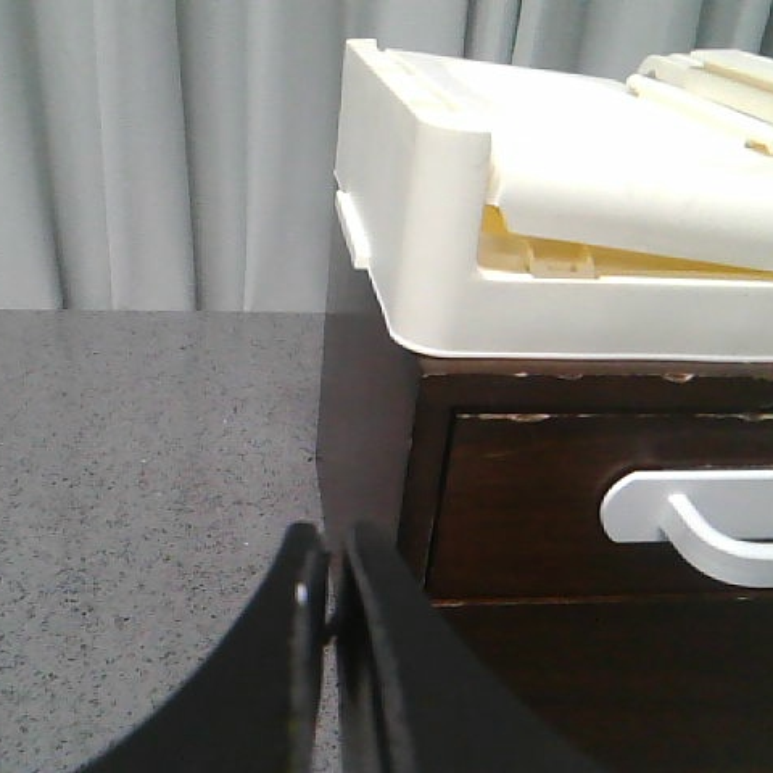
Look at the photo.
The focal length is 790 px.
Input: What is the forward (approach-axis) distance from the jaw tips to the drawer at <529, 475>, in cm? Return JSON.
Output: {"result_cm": 13.8}
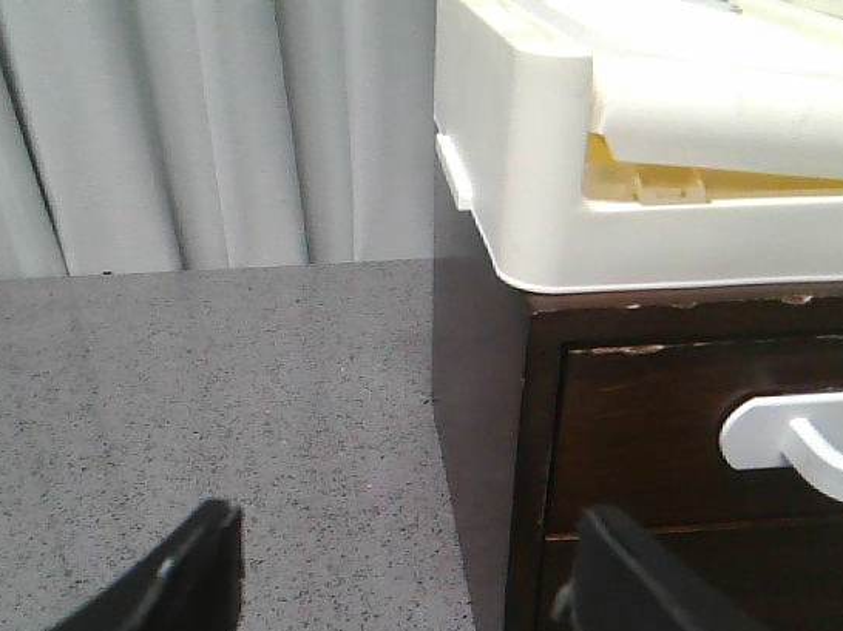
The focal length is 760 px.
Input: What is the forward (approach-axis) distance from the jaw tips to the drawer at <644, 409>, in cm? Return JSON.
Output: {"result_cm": 13.3}
